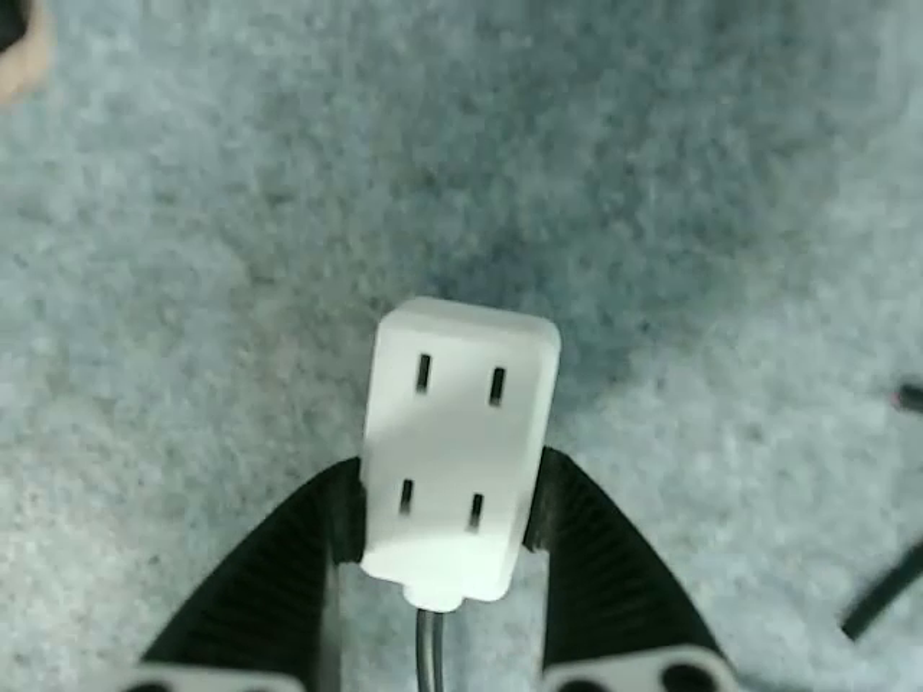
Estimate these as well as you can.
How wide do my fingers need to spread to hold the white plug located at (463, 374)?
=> 0.030m
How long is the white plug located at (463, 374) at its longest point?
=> 0.054m
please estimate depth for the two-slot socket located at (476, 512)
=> 0.111m
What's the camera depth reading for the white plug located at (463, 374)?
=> 0.104m
